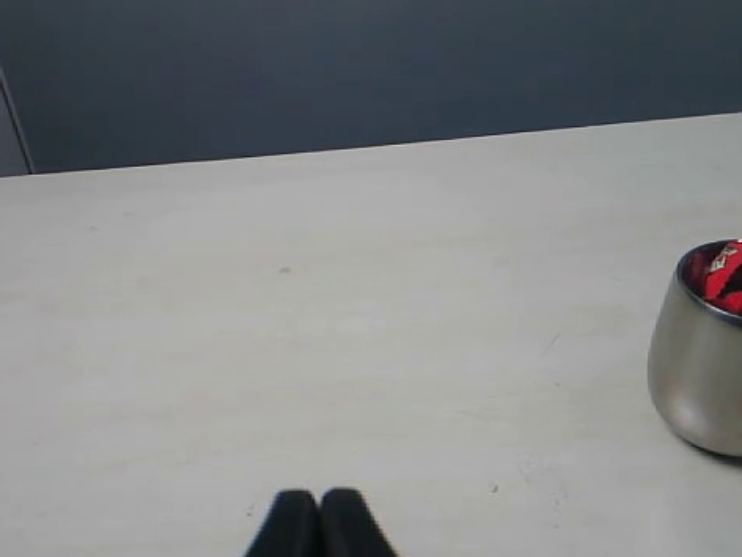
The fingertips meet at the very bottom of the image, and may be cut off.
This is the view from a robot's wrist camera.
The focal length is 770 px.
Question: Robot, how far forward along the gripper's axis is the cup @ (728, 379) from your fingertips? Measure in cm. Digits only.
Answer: 20.8

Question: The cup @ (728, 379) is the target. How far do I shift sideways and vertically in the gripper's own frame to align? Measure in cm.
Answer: right by 17.9 and down by 6.1

